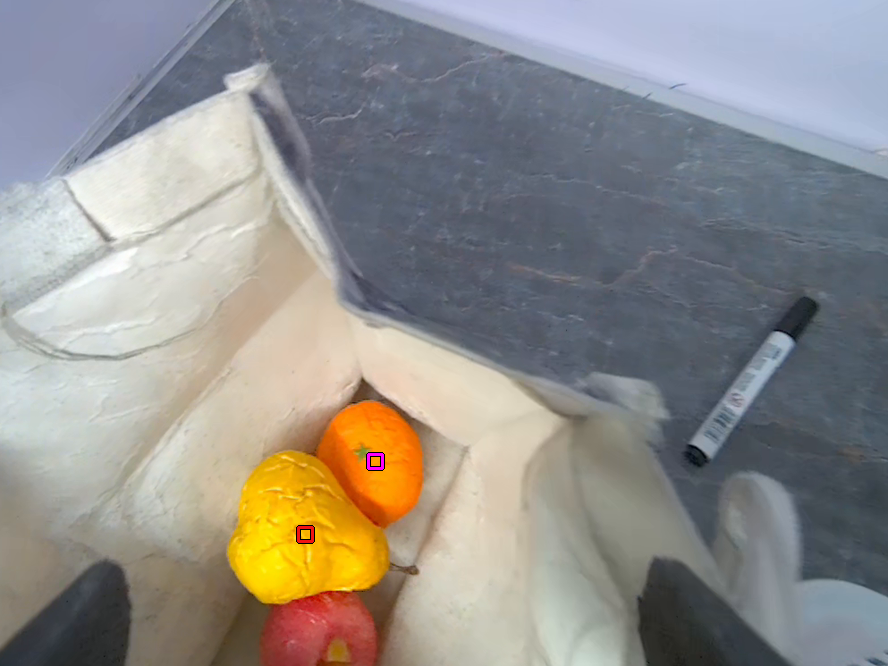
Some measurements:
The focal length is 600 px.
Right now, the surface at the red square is 22.3 cm from the gripper tips.
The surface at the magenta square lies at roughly 34.8 cm from the camera.
